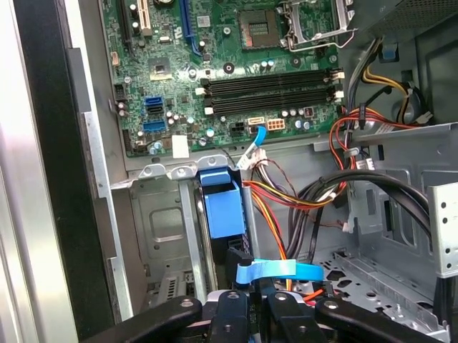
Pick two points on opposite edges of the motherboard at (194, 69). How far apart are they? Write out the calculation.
True size ≈ 24.9 cm
Endpoints: (113, 79), (337, 54)
Size in pixels = √((337 − 113)² + (79 − 54)²) = 225 px
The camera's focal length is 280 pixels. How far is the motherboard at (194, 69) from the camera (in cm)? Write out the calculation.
Depth = focal length × true size ÷ size in pixels = 280 × 24.9 ÷ 225 = 31.0 cm
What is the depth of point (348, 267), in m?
0.308
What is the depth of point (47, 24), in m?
0.136
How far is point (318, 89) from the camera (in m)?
0.317
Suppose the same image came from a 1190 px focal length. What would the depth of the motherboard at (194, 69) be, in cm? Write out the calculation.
Depth = focal length × true size ÷ size in pixels = 1190 × 24.9 ÷ 225 = 131.7 cm
